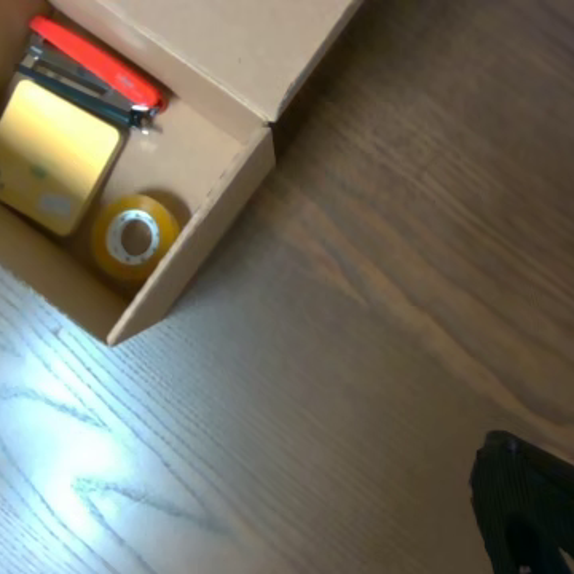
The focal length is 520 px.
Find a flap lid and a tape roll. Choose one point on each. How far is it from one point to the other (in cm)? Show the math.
Flap lid: at (252, 42), depth ≈ 23.6 cm
Tape roll: at (136, 212), depth ≈ 33.3 cm
Difference across the image ≈ 9.4 cm
Depth difference = 33.3 − 23.6 = 9.7 cm
Total distance = √(difference across the image² + depth difference²) = √(9.4² + 9.7²) = 13.5 cm
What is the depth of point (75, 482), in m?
0.372
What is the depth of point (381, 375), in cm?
33.7
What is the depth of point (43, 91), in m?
0.341
